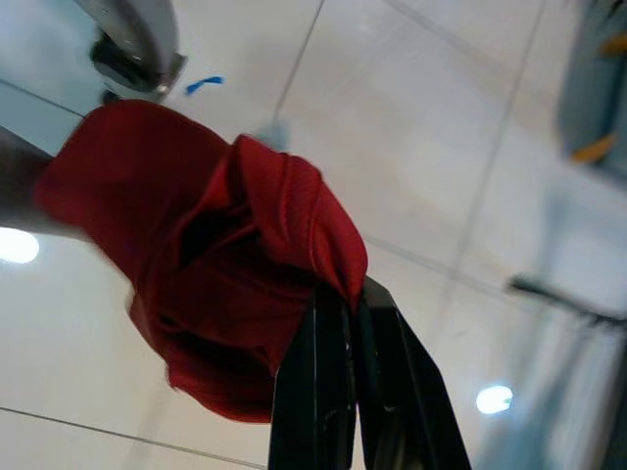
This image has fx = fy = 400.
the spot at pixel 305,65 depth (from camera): 90.7 cm
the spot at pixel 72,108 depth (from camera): 78.9 cm
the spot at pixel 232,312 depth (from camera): 12.4 cm
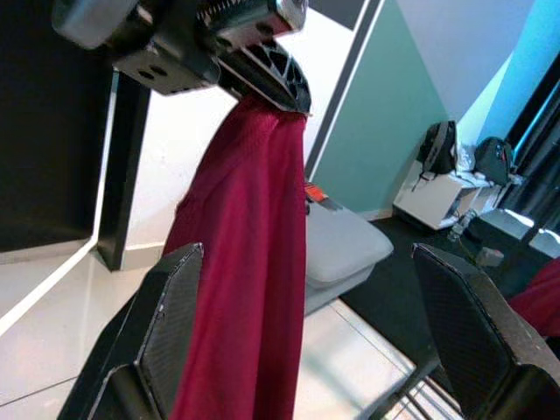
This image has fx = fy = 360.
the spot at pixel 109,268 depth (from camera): 116.7 cm
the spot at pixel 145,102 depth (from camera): 97.4 cm
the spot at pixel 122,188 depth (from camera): 106.2 cm
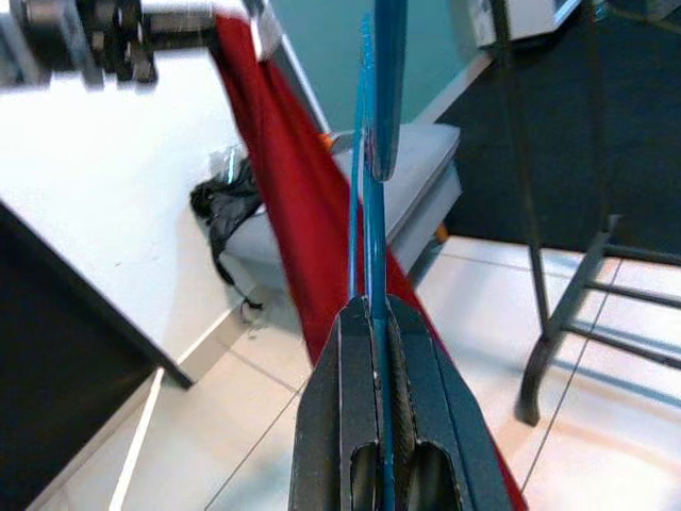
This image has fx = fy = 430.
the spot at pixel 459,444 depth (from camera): 6.8 cm
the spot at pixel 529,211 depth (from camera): 61.0 cm
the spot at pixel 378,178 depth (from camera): 8.3 cm
